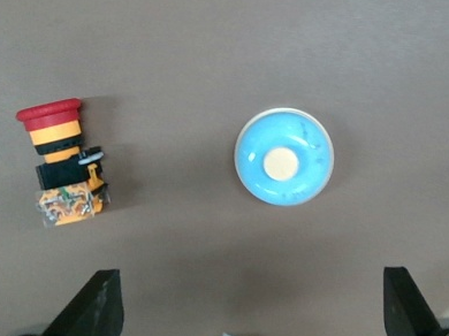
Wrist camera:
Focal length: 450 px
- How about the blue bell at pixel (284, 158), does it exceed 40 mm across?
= Yes.
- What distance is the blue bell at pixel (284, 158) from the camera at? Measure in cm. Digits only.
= 26.4
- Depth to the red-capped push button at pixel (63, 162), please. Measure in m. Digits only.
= 0.278
